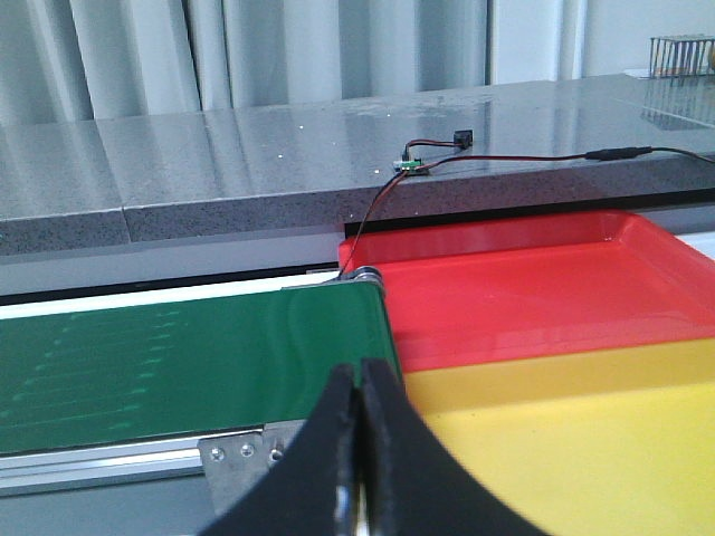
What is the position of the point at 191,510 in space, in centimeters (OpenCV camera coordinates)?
(-8.9, 14.0, 30.4)

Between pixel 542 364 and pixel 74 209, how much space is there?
1.544 ft

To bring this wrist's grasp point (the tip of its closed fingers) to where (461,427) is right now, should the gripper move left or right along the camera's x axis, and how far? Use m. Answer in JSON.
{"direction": "right", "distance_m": 0.069}

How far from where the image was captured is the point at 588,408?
1.231 ft

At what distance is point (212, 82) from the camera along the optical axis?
118.5 centimetres

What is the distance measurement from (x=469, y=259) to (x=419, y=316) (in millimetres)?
130

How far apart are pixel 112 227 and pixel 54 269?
0.09 m

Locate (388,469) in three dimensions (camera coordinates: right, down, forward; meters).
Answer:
(0.005, 0.029, 0.075)

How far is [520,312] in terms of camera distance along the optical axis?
0.49m

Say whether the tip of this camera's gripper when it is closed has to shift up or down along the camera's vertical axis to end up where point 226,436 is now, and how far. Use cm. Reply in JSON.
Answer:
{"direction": "down", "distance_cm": 6.2}

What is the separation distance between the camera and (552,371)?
1.251 ft

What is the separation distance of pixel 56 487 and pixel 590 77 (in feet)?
3.73

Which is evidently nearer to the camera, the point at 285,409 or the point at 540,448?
the point at 285,409

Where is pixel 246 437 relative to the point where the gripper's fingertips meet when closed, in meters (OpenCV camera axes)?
(-0.059, 0.062, 0.169)

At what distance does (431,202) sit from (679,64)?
74.8cm

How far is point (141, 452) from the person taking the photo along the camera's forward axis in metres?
0.29

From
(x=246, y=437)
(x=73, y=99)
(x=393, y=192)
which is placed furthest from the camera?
(x=73, y=99)

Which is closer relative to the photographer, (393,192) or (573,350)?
(573,350)

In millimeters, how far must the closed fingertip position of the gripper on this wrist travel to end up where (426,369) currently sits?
272

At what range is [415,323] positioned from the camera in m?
0.49

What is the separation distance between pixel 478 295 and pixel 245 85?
859 millimetres

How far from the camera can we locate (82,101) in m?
1.20

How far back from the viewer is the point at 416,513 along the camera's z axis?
0.212 ft

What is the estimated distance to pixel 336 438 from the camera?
8.4 centimetres

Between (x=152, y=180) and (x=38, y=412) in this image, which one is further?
(x=152, y=180)

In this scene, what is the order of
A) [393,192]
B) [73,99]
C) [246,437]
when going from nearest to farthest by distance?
[246,437], [393,192], [73,99]

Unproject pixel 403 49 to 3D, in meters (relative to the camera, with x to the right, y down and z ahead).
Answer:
(0.109, -0.449, 1.208)
